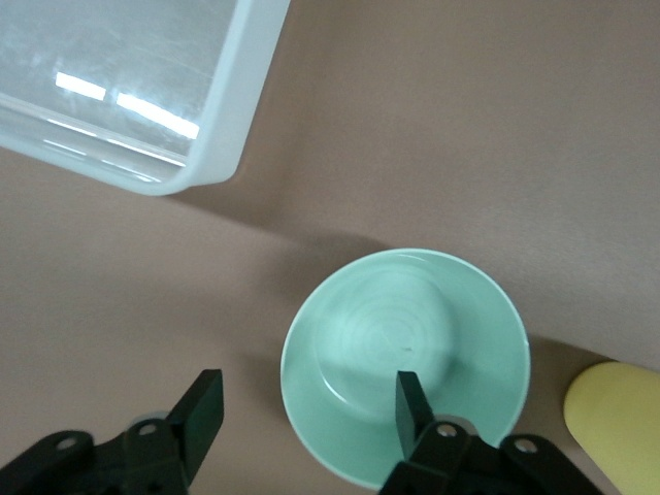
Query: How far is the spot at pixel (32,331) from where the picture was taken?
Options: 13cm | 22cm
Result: 22cm
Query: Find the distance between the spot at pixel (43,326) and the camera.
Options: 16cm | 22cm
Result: 22cm
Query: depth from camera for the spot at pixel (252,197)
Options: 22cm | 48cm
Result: 22cm
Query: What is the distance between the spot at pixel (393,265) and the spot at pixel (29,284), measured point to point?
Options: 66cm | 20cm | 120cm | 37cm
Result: 20cm
